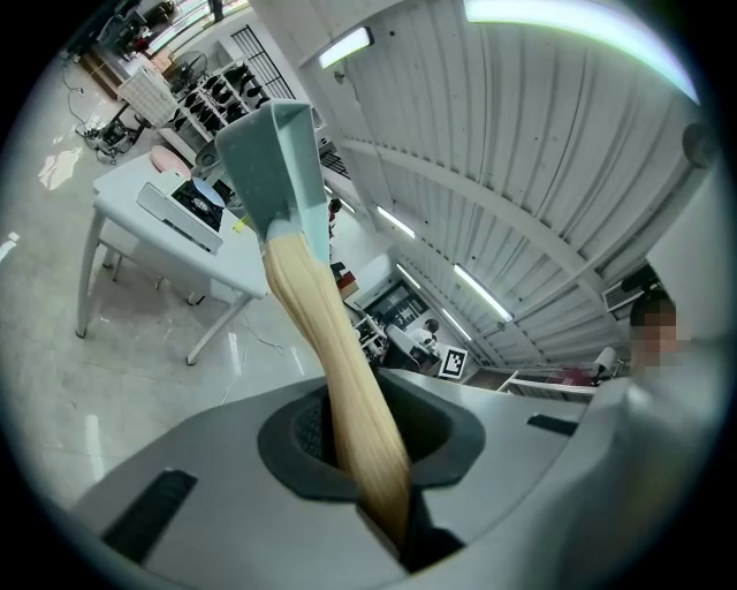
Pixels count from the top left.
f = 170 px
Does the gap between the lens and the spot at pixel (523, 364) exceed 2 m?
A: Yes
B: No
A
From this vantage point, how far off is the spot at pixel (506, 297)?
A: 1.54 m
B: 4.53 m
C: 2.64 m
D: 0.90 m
C
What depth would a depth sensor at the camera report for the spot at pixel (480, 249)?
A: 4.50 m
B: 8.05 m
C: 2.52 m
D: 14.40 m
C
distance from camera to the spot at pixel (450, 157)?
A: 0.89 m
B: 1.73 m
B
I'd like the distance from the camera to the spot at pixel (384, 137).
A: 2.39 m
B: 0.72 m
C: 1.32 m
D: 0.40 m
A
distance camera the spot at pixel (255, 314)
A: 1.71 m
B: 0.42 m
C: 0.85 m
A
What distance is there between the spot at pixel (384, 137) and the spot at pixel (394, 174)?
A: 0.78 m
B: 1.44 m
A
